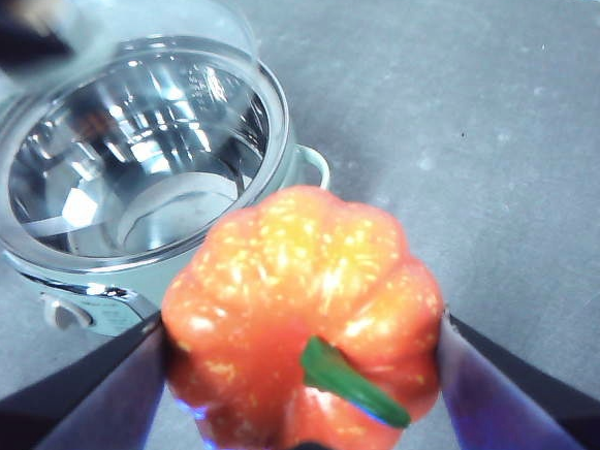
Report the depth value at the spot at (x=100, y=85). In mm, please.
422 mm
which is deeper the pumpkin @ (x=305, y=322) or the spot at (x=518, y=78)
The spot at (x=518, y=78)
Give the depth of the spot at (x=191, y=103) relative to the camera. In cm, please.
44.3 cm
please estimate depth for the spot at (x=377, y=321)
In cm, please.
11.0 cm
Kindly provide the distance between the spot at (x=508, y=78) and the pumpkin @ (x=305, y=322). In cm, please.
52.7 cm
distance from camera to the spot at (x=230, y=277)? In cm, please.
11.2 cm
